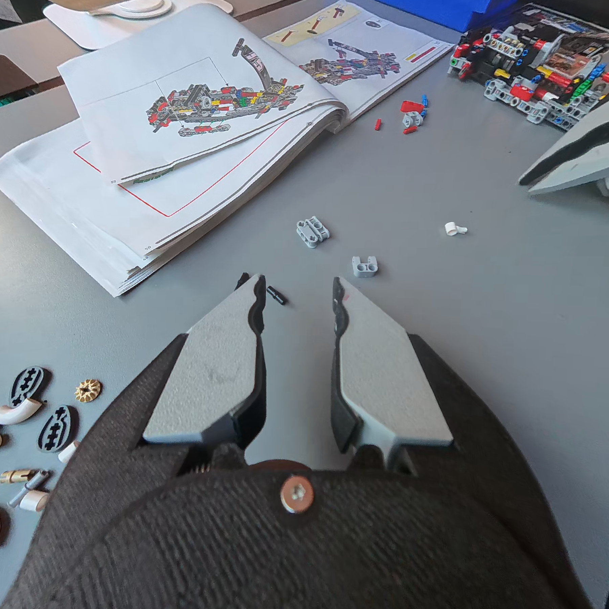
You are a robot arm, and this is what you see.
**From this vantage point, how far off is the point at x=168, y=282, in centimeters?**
19

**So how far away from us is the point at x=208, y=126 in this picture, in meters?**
0.25

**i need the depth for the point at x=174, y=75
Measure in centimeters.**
28

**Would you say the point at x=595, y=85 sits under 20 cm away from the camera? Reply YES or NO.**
NO

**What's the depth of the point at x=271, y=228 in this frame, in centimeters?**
22

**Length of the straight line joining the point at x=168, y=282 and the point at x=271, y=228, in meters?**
0.09

